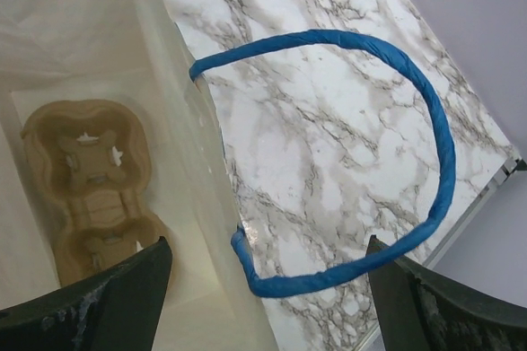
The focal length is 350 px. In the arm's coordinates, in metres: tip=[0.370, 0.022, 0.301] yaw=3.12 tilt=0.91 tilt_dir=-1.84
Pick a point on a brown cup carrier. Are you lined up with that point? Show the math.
Brown cup carrier: pixel (86, 146)
Spot straight below the gripper: (267, 251)
Error right in the image ≈ -0.126 m
Error up in the image ≈ 0.086 m
Image right, in the arm's axes = (cos(yaw), sin(yaw)) = (cos(3.12), sin(3.12)) = (-1.000, 0.022)
Image up, in the arm's axes = (-sin(yaw), cos(yaw)) = (-0.022, -1.000)
Move = error right · image right + error up · image up = -0.126 · (-1.000, 0.022) + 0.086 · (-0.022, -1.000) = (0.124, -0.089) m
New position = tip + move = (0.370, 0.022) + (0.124, -0.089) = (0.494, -0.067) m
Length of the move = √(0.124² + (-0.089)²) = 0.153 m
Lined up (within 0.02 m)? 0.153 ≥ 0.02, so no
